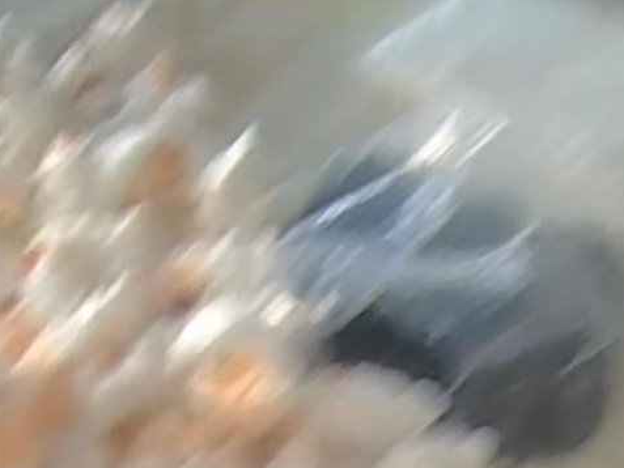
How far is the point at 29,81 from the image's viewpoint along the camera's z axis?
603 mm

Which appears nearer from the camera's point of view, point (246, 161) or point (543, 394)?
point (543, 394)

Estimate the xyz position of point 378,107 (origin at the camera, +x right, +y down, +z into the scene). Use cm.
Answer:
(4.2, -7.8, 59.9)

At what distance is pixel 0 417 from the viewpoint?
1.183 ft

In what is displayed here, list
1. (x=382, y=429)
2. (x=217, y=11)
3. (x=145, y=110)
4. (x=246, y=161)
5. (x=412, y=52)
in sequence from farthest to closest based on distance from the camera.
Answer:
(x=217, y=11) > (x=412, y=52) > (x=145, y=110) > (x=246, y=161) > (x=382, y=429)

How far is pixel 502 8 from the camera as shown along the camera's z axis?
67.4cm

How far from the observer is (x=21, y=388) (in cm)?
37.3

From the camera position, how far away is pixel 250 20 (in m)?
0.715

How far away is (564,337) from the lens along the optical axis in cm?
42.2

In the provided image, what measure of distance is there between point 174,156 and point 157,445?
213mm

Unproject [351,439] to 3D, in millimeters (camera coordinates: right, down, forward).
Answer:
(16, 83, 380)

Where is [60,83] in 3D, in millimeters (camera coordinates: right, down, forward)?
(-158, -95, 607)

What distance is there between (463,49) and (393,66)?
0.049 m

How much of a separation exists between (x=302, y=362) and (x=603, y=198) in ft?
0.756

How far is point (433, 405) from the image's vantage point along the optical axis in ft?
1.265

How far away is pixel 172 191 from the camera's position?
53.7 cm

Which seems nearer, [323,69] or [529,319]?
[529,319]

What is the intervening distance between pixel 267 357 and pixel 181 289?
0.373ft

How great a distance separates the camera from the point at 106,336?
410 mm

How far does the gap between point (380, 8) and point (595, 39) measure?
0.179 metres

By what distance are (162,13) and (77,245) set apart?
0.974 ft

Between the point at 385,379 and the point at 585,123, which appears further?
the point at 585,123

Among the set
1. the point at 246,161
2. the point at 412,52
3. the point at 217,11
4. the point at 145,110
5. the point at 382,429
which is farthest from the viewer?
the point at 217,11
